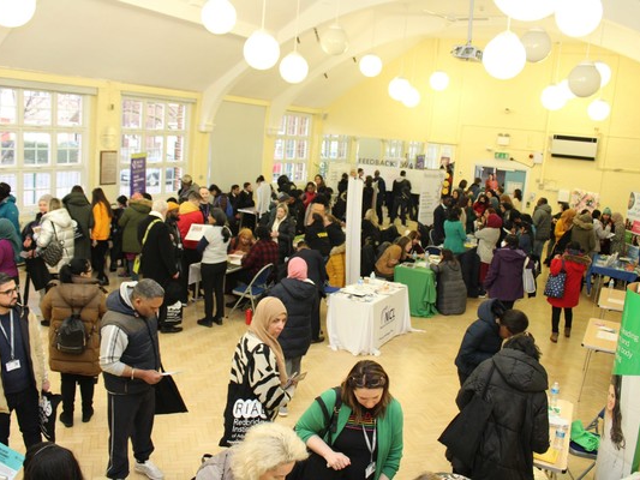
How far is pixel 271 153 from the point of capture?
17.2 metres

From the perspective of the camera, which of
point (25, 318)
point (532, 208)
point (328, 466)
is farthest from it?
point (532, 208)

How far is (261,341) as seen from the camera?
3.72 metres

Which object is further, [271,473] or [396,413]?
[396,413]

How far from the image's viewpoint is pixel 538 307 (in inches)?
413

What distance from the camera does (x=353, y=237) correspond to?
29.3 feet

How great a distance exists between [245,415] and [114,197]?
29.9ft

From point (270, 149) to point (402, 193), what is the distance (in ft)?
11.8

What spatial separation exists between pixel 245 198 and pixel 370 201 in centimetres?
368

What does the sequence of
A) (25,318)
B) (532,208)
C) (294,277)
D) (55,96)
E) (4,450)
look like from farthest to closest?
(532,208), (55,96), (294,277), (25,318), (4,450)

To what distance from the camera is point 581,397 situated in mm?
6879

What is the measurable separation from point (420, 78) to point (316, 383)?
1343cm

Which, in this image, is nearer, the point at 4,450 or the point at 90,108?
the point at 4,450

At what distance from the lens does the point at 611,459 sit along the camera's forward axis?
14.0ft

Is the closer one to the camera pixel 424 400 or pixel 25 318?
pixel 25 318

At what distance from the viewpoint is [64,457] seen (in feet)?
7.04

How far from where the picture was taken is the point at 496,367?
365cm

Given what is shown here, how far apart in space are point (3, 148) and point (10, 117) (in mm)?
491

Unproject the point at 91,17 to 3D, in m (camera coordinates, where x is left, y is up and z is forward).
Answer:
(3.23, 3.16, 9.41)

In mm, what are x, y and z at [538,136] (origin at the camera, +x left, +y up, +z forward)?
(-5671, 2695, 17100)

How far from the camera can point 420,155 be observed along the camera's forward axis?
18.7 meters

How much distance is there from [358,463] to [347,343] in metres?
4.62

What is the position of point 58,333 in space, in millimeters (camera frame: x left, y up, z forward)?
(1858, -661, 4714)
